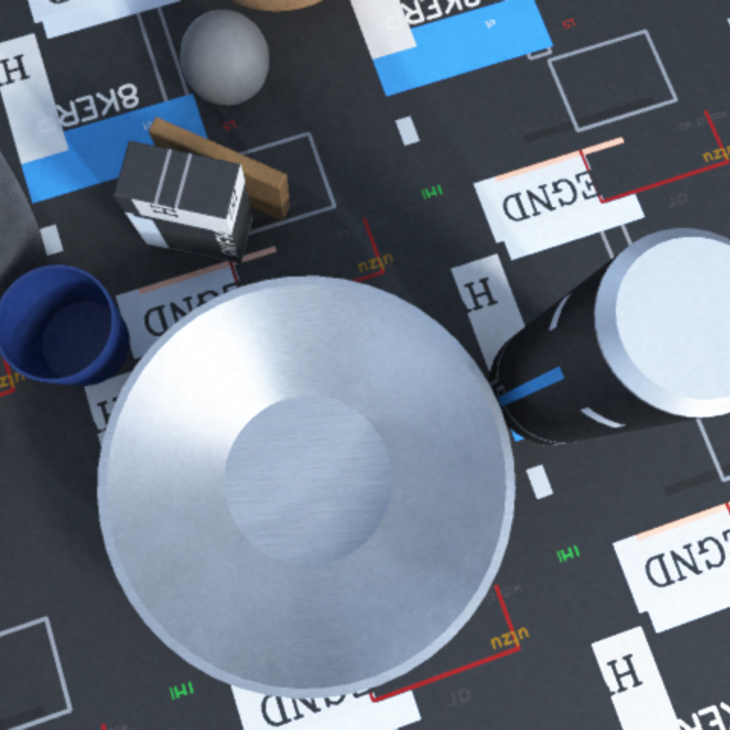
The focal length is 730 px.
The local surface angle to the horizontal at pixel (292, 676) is 47°.
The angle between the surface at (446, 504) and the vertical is 46°.
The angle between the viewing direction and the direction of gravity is 10°.
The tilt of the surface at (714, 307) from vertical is 90°.
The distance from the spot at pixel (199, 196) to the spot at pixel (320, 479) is 129 mm.
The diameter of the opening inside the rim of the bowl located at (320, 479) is 153 mm.
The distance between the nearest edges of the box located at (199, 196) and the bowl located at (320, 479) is 22 mm.
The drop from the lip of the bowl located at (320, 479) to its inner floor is 38 mm.
